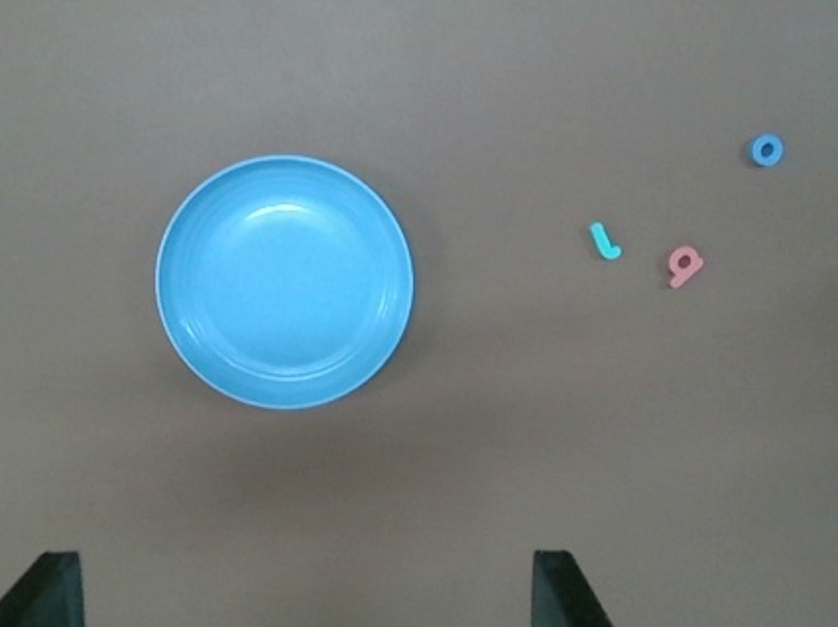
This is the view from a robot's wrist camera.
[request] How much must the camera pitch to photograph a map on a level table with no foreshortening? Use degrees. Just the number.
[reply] 13
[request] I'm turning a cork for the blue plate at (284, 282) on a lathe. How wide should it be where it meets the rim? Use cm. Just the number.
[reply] 18.4
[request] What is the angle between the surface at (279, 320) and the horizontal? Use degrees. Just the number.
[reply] 2
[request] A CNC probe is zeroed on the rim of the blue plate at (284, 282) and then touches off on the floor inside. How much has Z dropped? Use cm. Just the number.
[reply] 1.7
